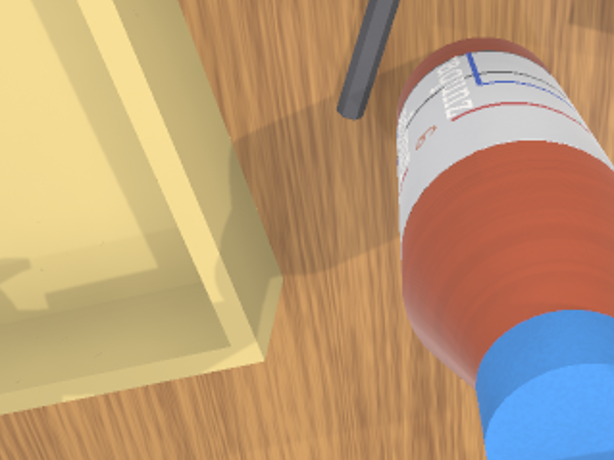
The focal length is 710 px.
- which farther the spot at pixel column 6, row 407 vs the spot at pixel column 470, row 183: spot at pixel column 6, row 407
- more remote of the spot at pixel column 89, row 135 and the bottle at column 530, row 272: spot at pixel column 89, row 135
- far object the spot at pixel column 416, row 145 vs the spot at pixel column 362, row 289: spot at pixel column 362, row 289
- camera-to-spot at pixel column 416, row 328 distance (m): 0.15
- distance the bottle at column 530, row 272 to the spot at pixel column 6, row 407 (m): 0.19
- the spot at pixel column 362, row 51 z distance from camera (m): 0.21
